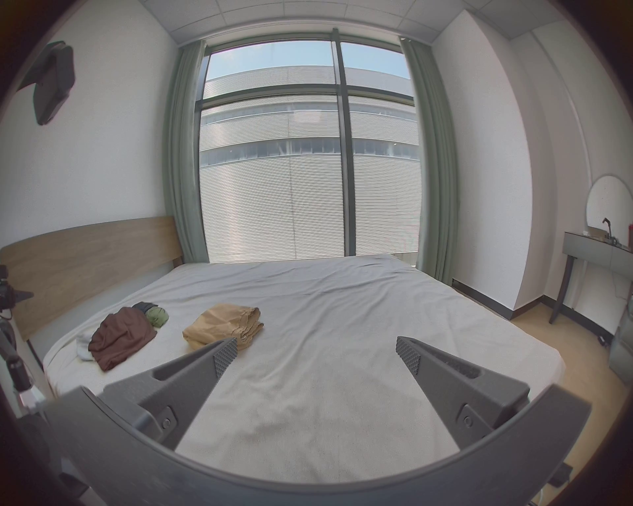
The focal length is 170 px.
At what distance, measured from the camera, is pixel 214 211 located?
4.747 ft

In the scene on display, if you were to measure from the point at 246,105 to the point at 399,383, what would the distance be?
7.128 feet

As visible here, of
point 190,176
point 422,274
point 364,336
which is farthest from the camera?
point 190,176

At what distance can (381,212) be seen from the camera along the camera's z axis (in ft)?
4.88

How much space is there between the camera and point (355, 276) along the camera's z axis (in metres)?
1.03

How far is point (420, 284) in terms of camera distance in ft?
2.80

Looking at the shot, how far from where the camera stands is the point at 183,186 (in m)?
1.21

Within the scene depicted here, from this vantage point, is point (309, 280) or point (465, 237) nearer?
point (309, 280)

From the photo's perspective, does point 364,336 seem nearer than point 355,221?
Yes

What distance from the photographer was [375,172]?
1413mm

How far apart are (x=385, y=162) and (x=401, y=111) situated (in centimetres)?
67.0

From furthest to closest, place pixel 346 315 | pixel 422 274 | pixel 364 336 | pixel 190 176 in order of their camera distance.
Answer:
pixel 190 176, pixel 422 274, pixel 346 315, pixel 364 336

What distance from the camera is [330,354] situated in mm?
444

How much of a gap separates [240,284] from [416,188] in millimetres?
1710

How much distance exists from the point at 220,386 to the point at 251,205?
142.6cm

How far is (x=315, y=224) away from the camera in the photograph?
1575mm

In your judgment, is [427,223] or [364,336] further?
[427,223]

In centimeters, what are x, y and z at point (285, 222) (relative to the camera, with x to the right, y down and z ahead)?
(-28.1, -27.8, 154.1)

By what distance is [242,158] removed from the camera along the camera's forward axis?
1.38m

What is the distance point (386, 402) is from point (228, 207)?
5.557 feet

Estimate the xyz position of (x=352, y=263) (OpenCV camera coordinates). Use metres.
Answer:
(0.281, 0.077, 1.282)

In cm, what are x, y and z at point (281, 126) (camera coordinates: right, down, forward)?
(-32.2, -118.2, 135.3)

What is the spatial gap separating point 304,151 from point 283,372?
1622 millimetres
